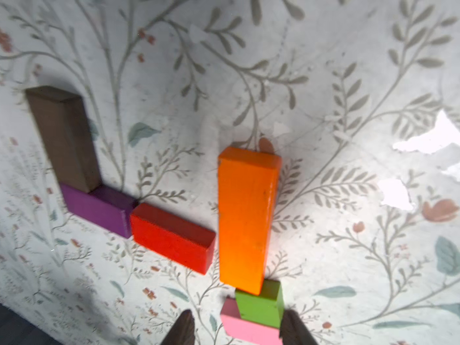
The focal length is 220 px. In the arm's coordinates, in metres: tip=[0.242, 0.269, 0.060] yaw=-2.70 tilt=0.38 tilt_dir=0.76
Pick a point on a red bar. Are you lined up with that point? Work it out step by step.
Red bar: at (173, 238)
Going straight down, the gripper lands at: (272, 242)
Error right in the picture ≈ -0.067 m
Error up in the picture ≈ -0.013 m
Picture right, in the arm's axes = (cos(yaw), sin(yaw)) = (cos(-2.70), sin(-2.70)) = (-0.904, -0.427)
Picture up, in the arm's axes = (-sin(yaw), cos(yaw)) = (0.427, -0.904)
Move = error right · picture right + error up · picture up = -0.067 · (-0.904, -0.427) + (-0.013) · (0.427, -0.904) = (0.055, 0.040) m
Target = tip + move = (0.242, 0.269) + (0.055, 0.040) = (0.297, 0.309) m
Distance to move = √(0.055² + 0.040²) = 0.068 m
Lined up (within 0.02 m)? 0.068 ≥ 0.02, so no
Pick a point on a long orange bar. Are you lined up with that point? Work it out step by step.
Long orange bar: at (246, 218)
Going straight down, the gripper lands at: (272, 242)
Error right in the picture ≈ -0.014 m
Error up in the picture ≈ 0.019 m
Picture right, in the arm's axes = (cos(yaw), sin(yaw)) = (cos(-2.70), sin(-2.70)) = (-0.904, -0.427)
Picture up, in the arm's axes = (-sin(yaw), cos(yaw)) = (0.427, -0.904)
Move = error right · picture right + error up · picture up = -0.014 · (-0.904, -0.427) + 0.019 · (0.427, -0.904) = (0.021, -0.011) m
Target = tip + move = (0.242, 0.269) + (0.021, -0.011) = (0.263, 0.258) m
Distance to move = √(0.021² + (-0.011)²) = 0.024 m
Lined up (within 0.02 m)? 0.024 ≥ 0.02, so no
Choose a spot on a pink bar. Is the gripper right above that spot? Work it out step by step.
Pink bar: at (251, 331)
Going straight down, the gripper lands at: (272, 242)
Error right in the picture ≈ -0.009 m
Error up in the picture ≈ -0.090 m
Picture right, in the arm's axes = (cos(yaw), sin(yaw)) = (cos(-2.70), sin(-2.70)) = (-0.904, -0.427)
Picture up, in the arm's axes = (-sin(yaw), cos(yaw)) = (0.427, -0.904)
Move = error right · picture right + error up · picture up = -0.009 · (-0.904, -0.427) + (-0.090) · (0.427, -0.904) = (-0.030, 0.085) m
Target = tip + move = (0.242, 0.269) + (-0.030, 0.085) = (0.212, 0.354) m
Distance to move = √((-0.030)² + 0.085²) = 0.090 m
Lined up (within 0.02 m)? 0.090 ≥ 0.02, so no
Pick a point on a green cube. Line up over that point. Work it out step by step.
Green cube: at (259, 307)
Going straight down, the gripper lands at: (272, 242)
Error right in the picture ≈ -0.004 m
Error up in the picture ≈ -0.055 m
Picture right, in the arm's axes = (cos(yaw), sin(yaw)) = (cos(-2.70), sin(-2.70)) = (-0.904, -0.427)
Picture up, in the arm's axes = (-sin(yaw), cos(yaw)) = (0.427, -0.904)
Move = error right · picture right + error up · picture up = -0.004 · (-0.904, -0.427) + (-0.055) · (0.427, -0.904) = (-0.020, 0.051) m
Target = tip + move = (0.242, 0.269) + (-0.020, 0.051) = (0.222, 0.320) m
Distance to move = √((-0.020)² + 0.051²) = 0.055 m
Lined up to begin with (within 0.02 m)? 0.055 ≥ 0.02, so no
